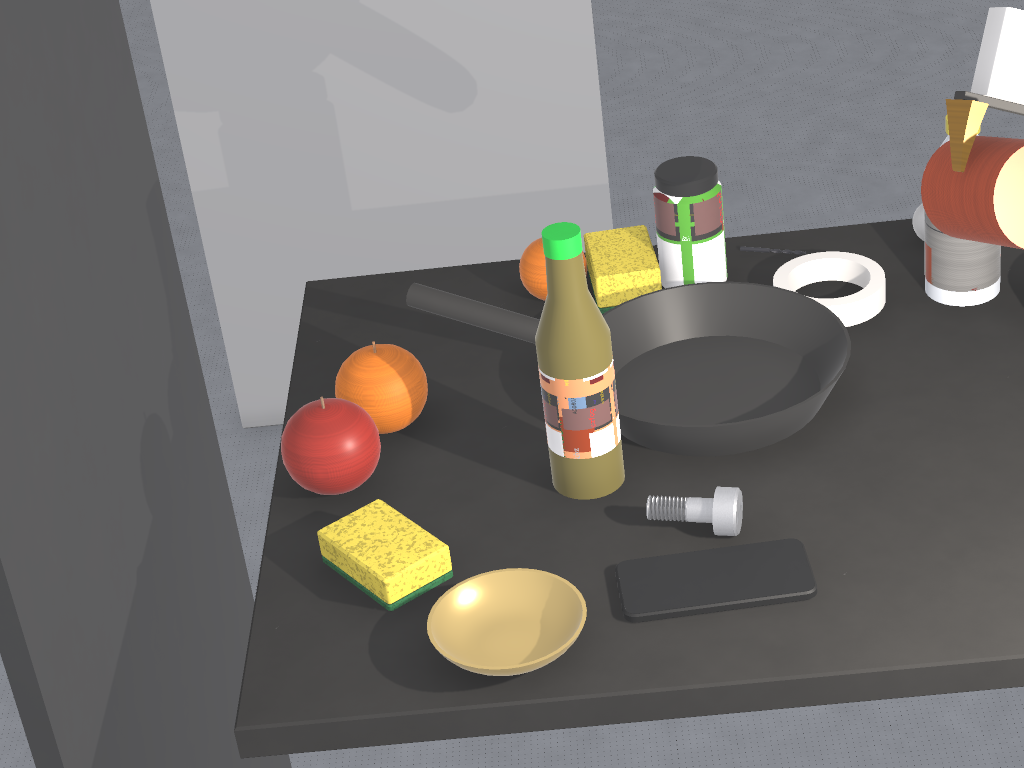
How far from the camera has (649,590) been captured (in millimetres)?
1533

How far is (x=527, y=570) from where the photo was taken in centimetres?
153.9

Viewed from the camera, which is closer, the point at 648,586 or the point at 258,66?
the point at 648,586

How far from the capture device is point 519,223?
329.5 cm

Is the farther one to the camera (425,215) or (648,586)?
(425,215)

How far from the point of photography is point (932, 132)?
164.56 inches

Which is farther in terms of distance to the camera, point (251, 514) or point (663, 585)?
point (251, 514)

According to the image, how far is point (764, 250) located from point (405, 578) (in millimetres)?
600

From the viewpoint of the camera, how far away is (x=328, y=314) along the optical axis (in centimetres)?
197.0

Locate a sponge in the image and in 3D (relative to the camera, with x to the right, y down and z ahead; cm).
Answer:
(621, 265), at (10.2, -11.1, 190.5)

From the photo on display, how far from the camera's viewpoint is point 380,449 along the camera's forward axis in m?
1.698

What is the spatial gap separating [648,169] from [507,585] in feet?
8.927

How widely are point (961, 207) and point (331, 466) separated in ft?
1.847

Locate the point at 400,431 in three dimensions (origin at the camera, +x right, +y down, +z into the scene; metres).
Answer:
(-0.097, 0.041, 1.777)

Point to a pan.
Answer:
[700, 361]

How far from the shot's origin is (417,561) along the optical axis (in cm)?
155.9

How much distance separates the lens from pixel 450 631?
1512 millimetres

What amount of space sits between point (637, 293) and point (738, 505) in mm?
372

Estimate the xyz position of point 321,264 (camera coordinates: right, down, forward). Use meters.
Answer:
(-0.312, -0.196, 3.331)
